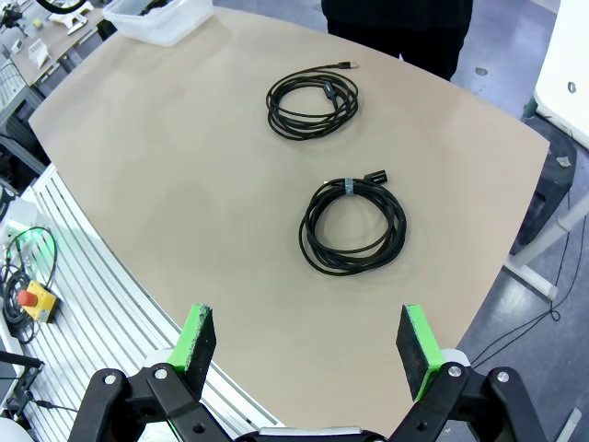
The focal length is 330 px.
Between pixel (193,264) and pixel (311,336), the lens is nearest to pixel (311,336).
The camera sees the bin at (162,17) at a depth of 0.61 m.
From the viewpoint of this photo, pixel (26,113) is 2.05 m away.
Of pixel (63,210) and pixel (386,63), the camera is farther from pixel (63,210).
